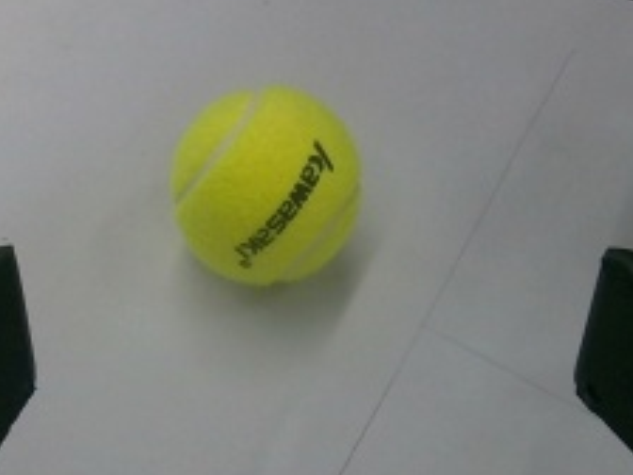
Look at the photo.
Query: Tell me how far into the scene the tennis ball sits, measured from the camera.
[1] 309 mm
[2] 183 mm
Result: [2]
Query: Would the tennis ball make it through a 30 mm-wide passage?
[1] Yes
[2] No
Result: [2]
